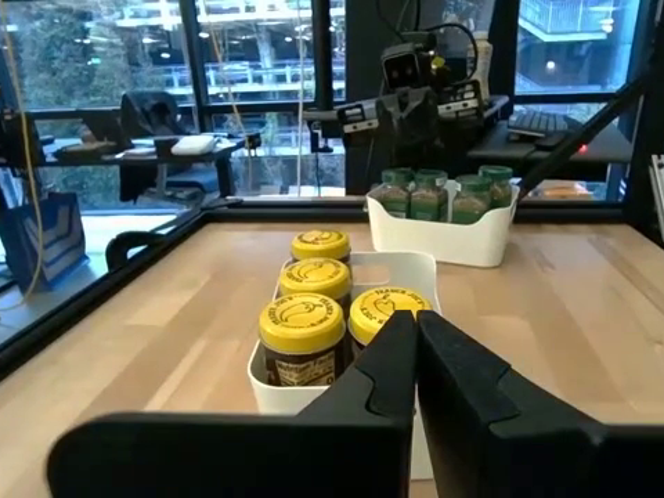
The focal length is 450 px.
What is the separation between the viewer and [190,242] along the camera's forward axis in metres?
0.718

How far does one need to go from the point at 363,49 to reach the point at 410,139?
0.866 m

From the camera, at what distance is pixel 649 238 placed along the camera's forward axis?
0.644m

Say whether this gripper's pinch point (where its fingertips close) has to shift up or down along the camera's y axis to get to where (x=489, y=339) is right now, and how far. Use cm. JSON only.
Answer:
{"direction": "down", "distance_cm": 6.7}

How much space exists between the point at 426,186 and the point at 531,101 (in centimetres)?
338.0

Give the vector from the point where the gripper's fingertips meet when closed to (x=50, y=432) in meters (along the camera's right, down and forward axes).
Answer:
(-0.226, 0.116, 0.234)

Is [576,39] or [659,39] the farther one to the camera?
[576,39]

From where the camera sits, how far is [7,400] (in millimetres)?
381

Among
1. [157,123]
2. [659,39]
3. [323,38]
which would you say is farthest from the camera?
[157,123]

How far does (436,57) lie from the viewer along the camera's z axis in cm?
56.8

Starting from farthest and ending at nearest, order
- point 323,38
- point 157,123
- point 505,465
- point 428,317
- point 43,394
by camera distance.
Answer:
1. point 157,123
2. point 323,38
3. point 43,394
4. point 428,317
5. point 505,465

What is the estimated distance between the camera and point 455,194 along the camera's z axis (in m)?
0.586

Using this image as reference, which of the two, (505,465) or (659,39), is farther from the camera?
(659,39)

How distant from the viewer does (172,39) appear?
3363 millimetres

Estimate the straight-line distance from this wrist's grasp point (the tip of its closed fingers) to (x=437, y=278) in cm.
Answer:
45.5

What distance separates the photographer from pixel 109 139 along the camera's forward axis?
2.266 meters

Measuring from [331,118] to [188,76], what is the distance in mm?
3244

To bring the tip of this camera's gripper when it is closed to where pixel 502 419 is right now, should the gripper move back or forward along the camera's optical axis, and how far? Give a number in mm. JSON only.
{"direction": "back", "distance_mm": 52}

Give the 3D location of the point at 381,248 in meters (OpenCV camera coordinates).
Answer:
(0.069, -0.001, 0.624)

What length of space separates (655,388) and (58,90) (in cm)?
404.4

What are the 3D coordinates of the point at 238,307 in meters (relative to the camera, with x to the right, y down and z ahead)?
(-0.104, 0.066, 0.511)

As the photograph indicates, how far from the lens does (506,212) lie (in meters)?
0.542

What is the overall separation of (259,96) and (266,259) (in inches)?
121.87

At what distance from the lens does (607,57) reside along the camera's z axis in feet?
10.743

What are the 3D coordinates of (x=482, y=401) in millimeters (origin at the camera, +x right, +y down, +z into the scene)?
(21, 21, 61)

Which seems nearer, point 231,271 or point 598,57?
point 231,271

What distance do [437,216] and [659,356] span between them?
0.973ft
